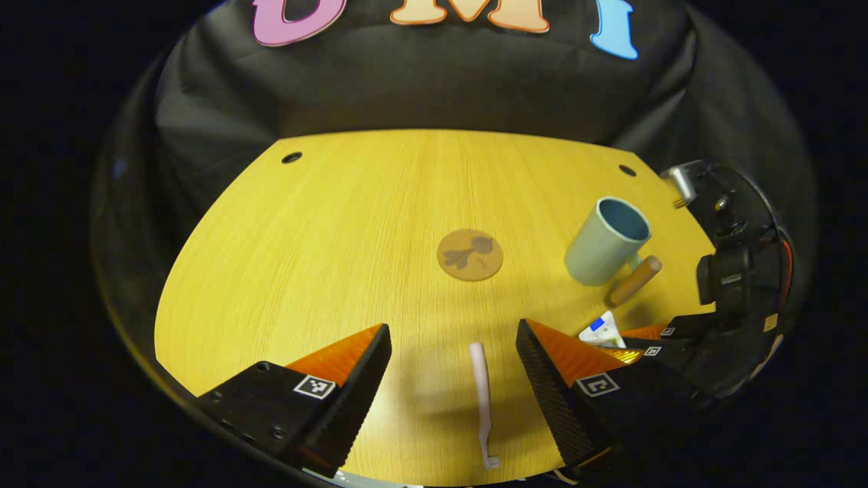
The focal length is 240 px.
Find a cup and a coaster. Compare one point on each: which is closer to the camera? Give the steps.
Cup: pixel (614, 232), depth ≈ 20.7 cm
Coaster: pixel (469, 251), depth ≈ 29.1 cm
Compare the depths: 20.7 < 29.1
Answer: cup
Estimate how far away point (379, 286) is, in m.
0.255
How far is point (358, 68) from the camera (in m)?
0.383
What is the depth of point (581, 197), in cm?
40.7
